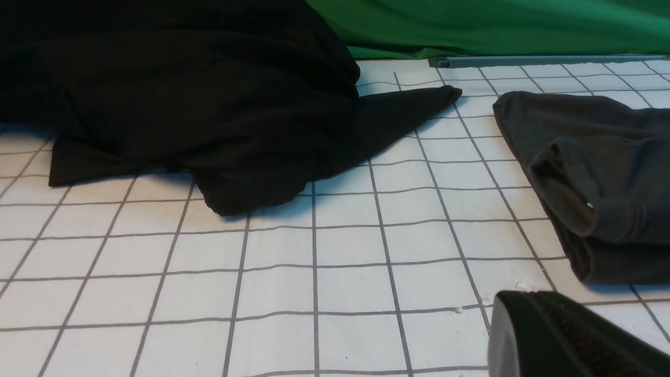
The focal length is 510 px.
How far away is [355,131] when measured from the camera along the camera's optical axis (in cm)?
44.2

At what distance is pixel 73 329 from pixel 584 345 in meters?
0.280

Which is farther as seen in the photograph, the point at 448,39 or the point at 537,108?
the point at 448,39

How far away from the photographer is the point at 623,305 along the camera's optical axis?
0.294 meters

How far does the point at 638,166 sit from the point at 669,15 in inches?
14.16

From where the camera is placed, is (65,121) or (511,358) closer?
(511,358)

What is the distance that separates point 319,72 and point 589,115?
0.785 feet

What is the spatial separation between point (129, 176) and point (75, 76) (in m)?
0.085

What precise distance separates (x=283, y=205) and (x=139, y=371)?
15.4 centimetres

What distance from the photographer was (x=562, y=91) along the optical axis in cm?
52.1

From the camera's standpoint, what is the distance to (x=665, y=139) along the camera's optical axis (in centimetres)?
35.6

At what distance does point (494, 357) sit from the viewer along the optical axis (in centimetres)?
11.4

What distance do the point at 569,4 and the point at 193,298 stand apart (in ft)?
1.688

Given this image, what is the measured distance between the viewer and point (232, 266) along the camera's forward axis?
12.96 inches

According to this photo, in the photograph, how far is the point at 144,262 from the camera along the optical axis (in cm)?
33.4

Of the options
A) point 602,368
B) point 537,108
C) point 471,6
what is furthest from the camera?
point 471,6

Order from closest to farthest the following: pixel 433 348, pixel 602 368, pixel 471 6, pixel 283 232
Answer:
pixel 602 368
pixel 433 348
pixel 283 232
pixel 471 6

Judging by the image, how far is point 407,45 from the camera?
23.75 inches

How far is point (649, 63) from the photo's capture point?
572 mm

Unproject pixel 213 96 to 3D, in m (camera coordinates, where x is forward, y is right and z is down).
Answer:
(0.360, -0.085, -0.064)

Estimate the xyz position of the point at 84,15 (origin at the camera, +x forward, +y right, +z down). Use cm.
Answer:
(42.2, -20.3, -14.0)

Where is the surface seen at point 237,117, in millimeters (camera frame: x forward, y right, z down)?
(352, -66, -49)

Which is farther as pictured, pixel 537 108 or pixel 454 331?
pixel 537 108
